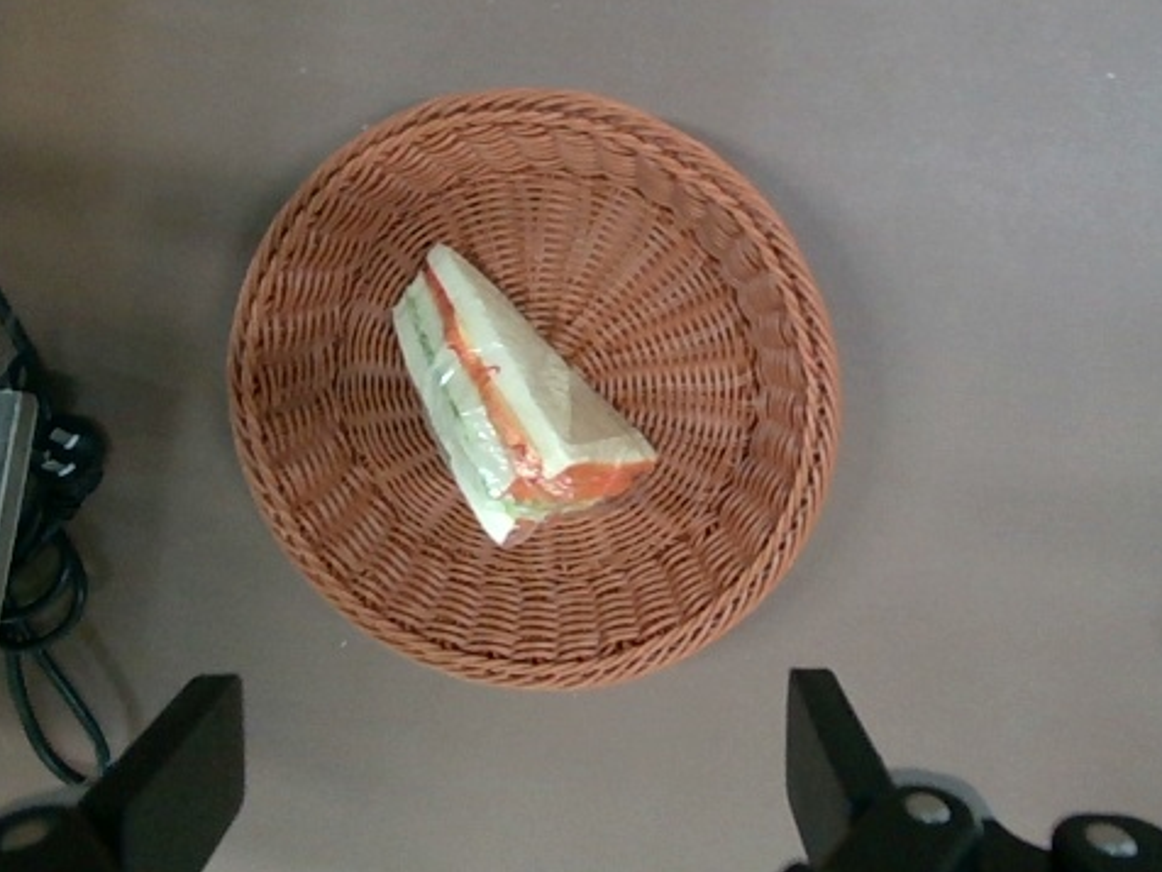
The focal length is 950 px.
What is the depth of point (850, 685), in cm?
51.6
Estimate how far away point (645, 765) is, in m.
0.533
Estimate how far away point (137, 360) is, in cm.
51.6
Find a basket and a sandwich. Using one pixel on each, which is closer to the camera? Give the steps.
Basket: at (682, 203), depth ≈ 45.1 cm
Sandwich: at (513, 406), depth ≈ 39.2 cm
Compare the depths: 39.2 < 45.1
Answer: sandwich
